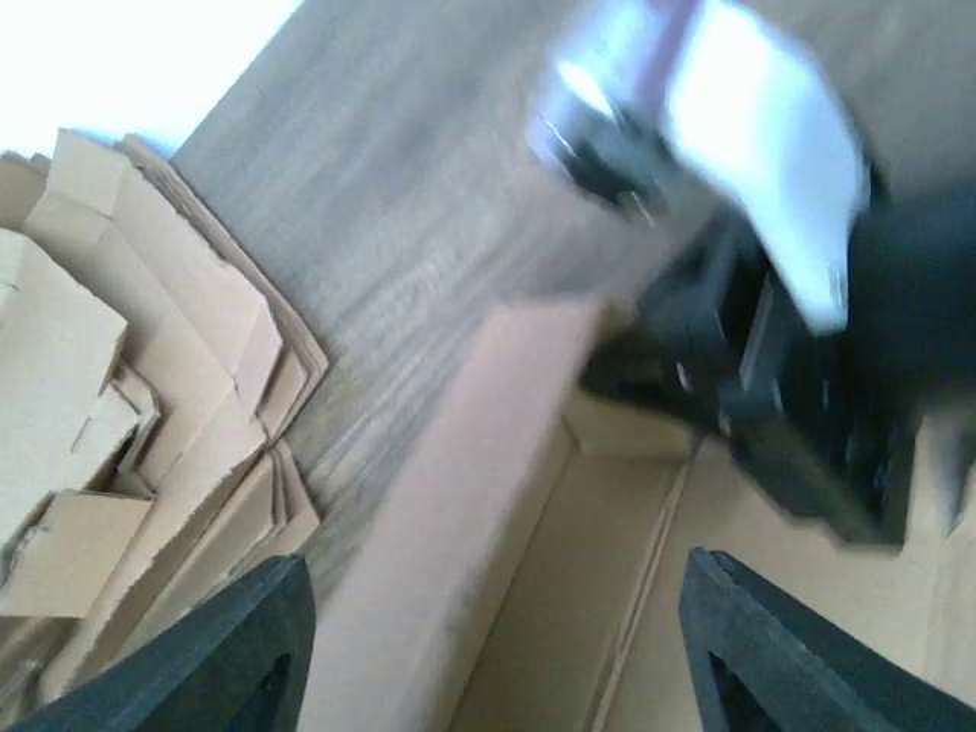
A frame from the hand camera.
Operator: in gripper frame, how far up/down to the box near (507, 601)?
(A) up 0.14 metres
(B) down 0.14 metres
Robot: B
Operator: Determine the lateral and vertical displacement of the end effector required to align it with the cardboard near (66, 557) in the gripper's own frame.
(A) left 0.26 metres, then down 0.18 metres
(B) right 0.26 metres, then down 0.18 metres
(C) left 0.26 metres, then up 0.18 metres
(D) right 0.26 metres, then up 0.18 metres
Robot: A
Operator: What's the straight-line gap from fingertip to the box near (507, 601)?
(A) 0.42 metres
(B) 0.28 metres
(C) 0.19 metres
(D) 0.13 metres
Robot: C
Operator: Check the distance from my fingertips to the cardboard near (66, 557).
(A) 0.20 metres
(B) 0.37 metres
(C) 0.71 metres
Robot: B
